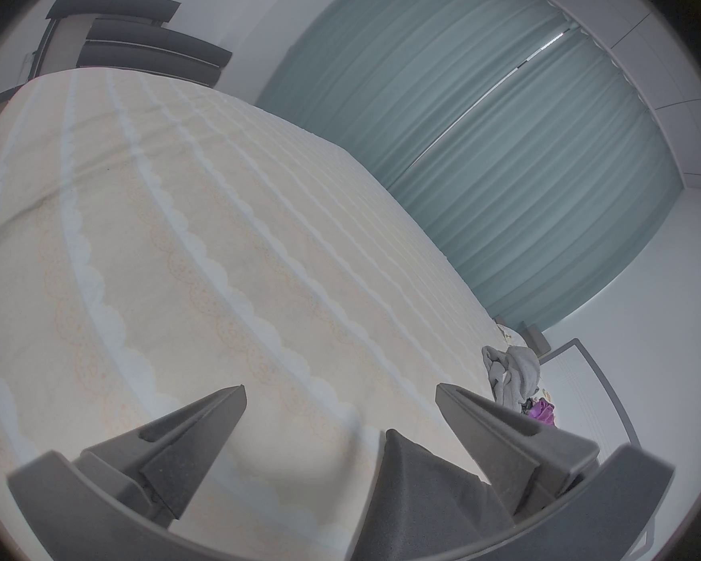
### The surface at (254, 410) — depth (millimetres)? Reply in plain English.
The camera is separated from the surface at (254, 410) by 96 millimetres.

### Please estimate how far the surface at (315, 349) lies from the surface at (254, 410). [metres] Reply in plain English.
The direct distance between the surface at (315, 349) and the surface at (254, 410) works out to 0.066 metres.

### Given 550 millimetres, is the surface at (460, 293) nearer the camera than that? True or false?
False

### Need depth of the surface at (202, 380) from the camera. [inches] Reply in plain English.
From the viewpoint of this photo, the surface at (202, 380) is 3.4 inches away.

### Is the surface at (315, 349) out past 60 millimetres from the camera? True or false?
True

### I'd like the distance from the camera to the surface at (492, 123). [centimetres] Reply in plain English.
From where the picture was taken, the surface at (492, 123) is about 101.9 centimetres away.

